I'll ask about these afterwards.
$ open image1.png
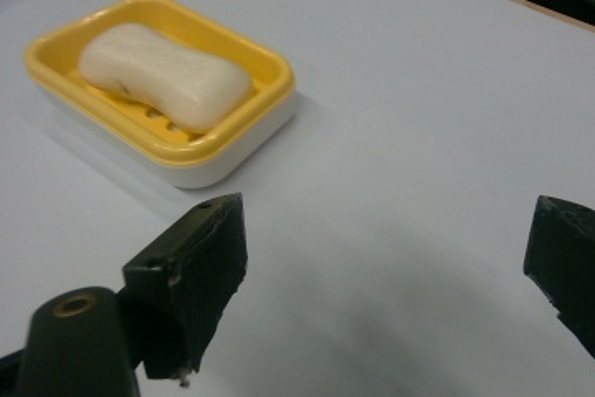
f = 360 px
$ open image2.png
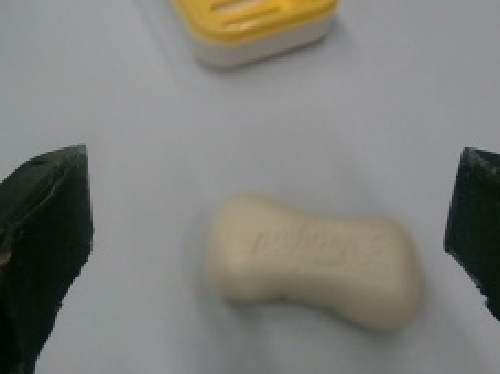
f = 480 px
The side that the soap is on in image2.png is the right.
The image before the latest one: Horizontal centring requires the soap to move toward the right.
